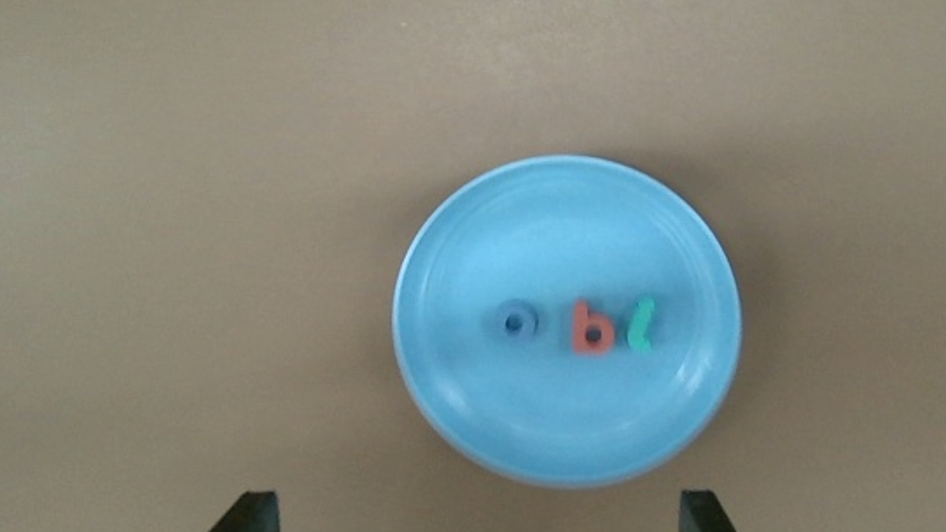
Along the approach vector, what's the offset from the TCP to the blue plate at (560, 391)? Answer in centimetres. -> Roughly 24.4 centimetres.
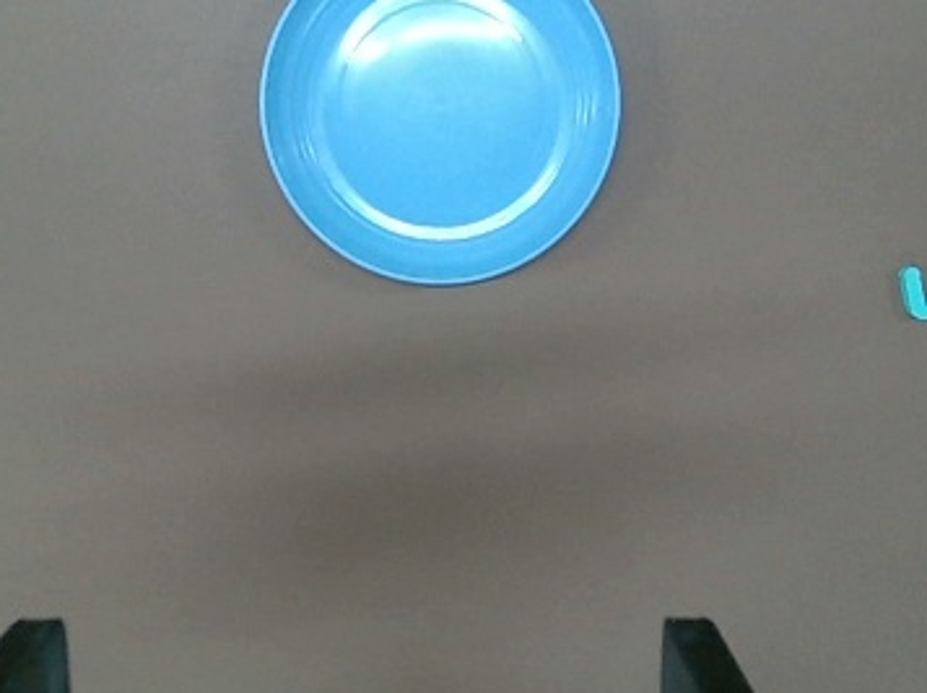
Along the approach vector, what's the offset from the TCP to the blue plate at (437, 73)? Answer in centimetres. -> Roughly 41.4 centimetres.
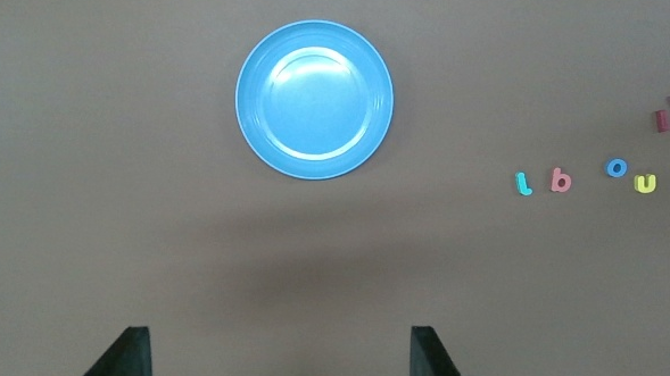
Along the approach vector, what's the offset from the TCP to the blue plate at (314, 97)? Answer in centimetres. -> Roughly 41.4 centimetres.
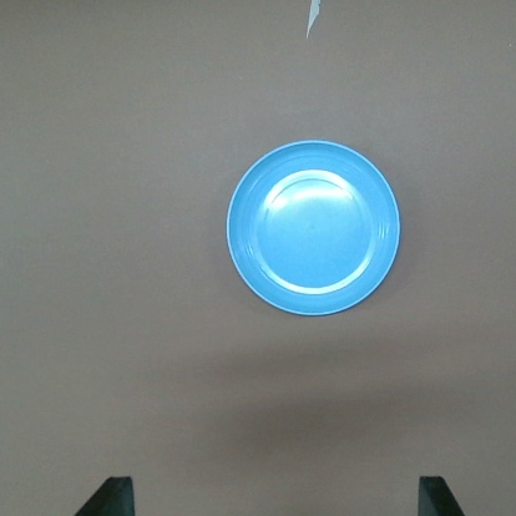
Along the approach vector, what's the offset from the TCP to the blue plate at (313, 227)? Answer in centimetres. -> Roughly 41.3 centimetres.
